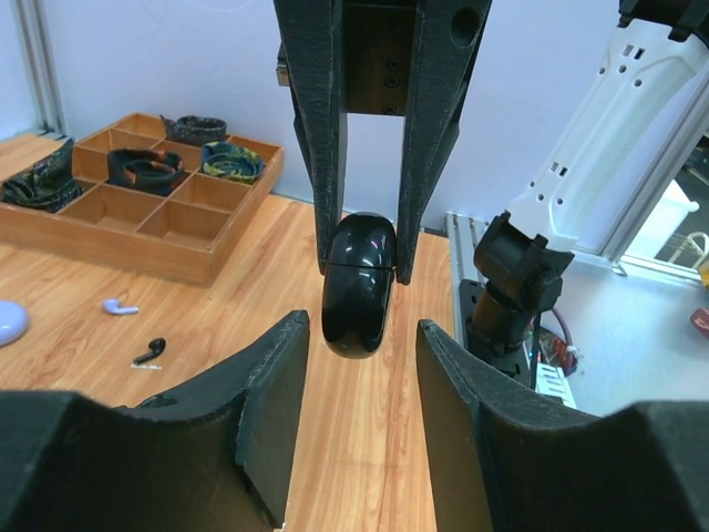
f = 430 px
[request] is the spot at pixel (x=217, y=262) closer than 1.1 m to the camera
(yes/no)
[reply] Yes
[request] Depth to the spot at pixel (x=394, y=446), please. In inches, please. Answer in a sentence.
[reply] Looking through the camera, the spot at pixel (x=394, y=446) is about 14.8 in away.
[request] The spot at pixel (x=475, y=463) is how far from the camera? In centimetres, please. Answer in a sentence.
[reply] Seen from the camera, the spot at pixel (x=475, y=463) lies at a depth of 6.6 cm.
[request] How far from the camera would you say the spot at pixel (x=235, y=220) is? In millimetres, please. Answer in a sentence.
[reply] The distance between the lens and the spot at pixel (x=235, y=220) is 533 mm.
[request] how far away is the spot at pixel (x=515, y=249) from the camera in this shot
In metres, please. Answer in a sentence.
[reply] The range from the camera to the spot at pixel (x=515, y=249) is 0.428 m.
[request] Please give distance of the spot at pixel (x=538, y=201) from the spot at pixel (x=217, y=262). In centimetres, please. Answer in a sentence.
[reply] Between the spot at pixel (x=538, y=201) and the spot at pixel (x=217, y=262), the distance is 34.9 cm.
